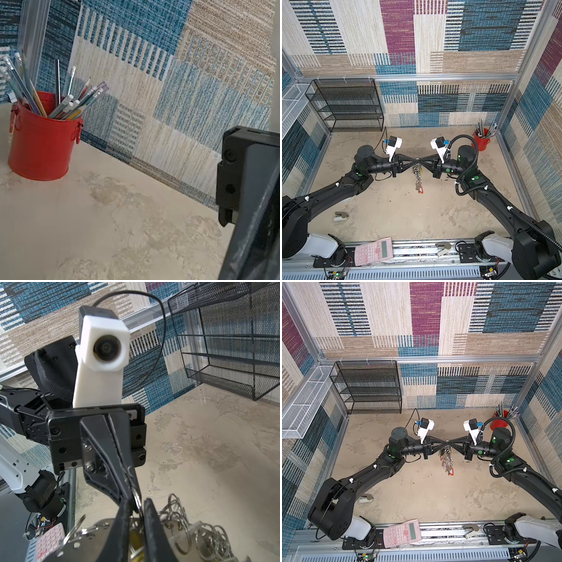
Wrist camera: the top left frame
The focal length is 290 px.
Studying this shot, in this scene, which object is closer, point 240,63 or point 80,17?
point 240,63

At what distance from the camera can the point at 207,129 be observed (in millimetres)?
670

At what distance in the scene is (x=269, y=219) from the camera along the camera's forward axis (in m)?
0.121

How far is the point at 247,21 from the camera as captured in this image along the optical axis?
0.565 meters

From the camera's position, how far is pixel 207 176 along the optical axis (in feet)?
2.316

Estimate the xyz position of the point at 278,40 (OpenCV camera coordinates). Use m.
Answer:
(0.059, -0.041, 0.118)

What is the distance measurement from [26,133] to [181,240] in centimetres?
30.5

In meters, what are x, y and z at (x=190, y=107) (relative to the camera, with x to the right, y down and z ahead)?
(0.116, -0.069, 0.673)

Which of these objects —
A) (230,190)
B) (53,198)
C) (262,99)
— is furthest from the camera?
(262,99)

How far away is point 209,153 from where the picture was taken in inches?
27.01

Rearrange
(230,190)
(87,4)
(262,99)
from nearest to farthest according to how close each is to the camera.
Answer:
(230,190)
(262,99)
(87,4)

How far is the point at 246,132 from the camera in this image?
0.539ft

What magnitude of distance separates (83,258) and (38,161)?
18.0 cm

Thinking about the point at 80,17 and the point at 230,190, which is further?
the point at 80,17

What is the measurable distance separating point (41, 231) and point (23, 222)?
1.10 inches

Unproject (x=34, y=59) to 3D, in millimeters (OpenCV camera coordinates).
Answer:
(-219, -166, 784)

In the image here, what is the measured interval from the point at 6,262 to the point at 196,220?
32.5 cm

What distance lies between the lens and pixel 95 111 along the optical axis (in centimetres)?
77.9

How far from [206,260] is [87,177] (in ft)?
0.905

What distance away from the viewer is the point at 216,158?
0.682 m

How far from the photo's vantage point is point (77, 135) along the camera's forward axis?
58.4cm

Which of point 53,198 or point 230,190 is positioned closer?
point 230,190

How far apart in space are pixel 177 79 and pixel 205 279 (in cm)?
39.7
